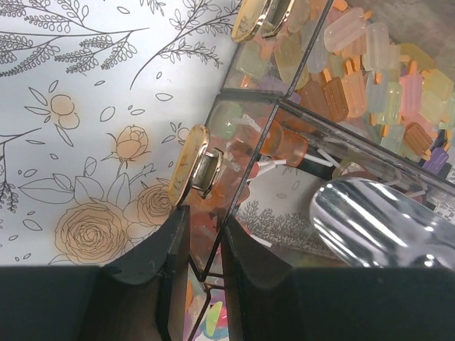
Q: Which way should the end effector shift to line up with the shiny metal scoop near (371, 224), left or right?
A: right
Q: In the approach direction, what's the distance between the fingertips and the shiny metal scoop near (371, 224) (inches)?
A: 0.5 inches
